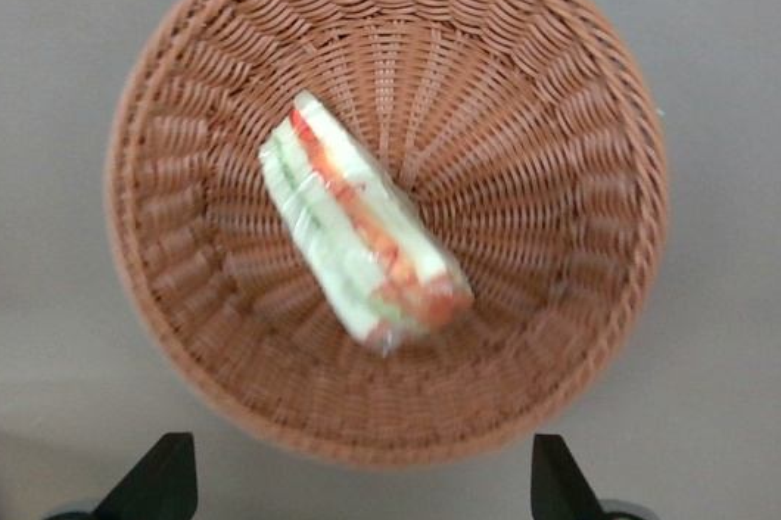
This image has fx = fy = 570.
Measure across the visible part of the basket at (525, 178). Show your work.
Physical span ≈ 28.7 cm
Edges: (108, 190), (665, 190)
Span in pixels = 665 − 108 = 557 px
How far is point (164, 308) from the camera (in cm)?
31.9
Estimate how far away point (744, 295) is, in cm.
36.1
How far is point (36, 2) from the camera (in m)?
0.326
